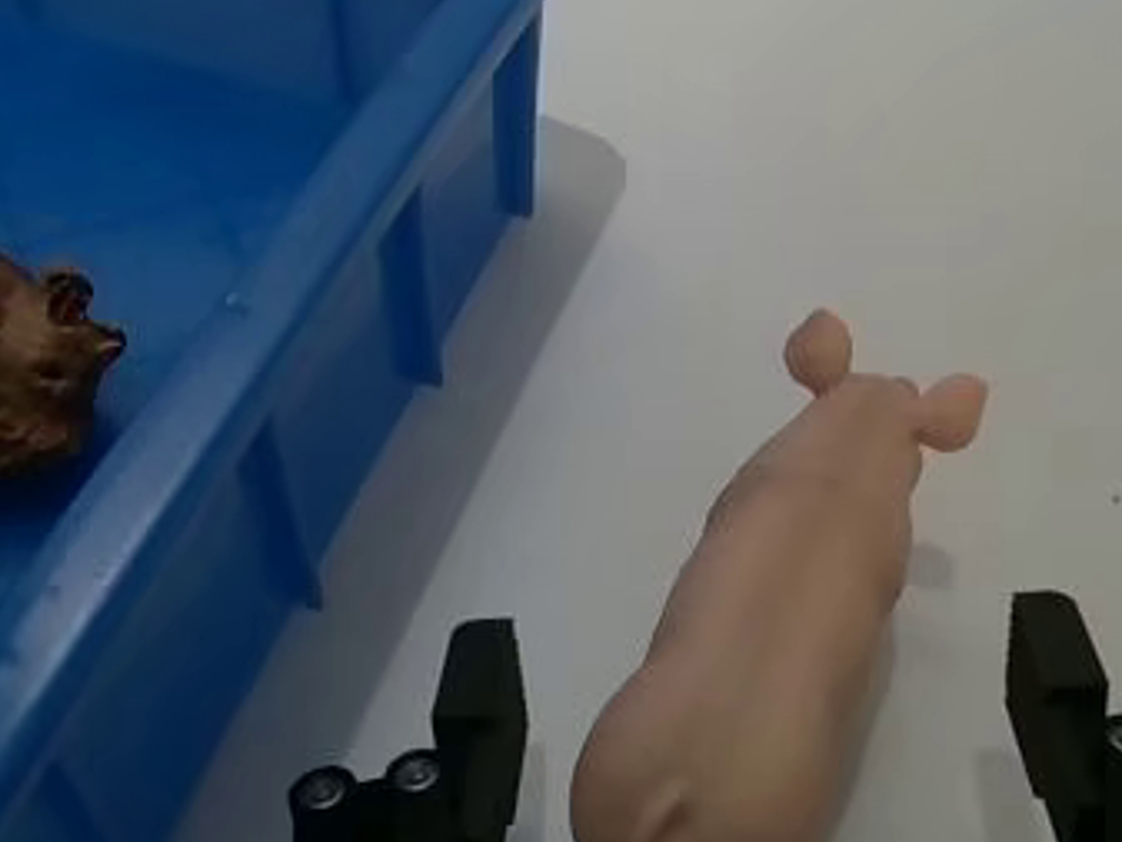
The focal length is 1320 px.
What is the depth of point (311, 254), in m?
0.16
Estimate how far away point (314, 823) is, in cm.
14.3
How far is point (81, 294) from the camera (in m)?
0.21
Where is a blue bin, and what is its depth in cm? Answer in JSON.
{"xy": [181, 11], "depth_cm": 27.1}
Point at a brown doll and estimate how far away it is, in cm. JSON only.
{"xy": [714, 767], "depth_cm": 14.8}
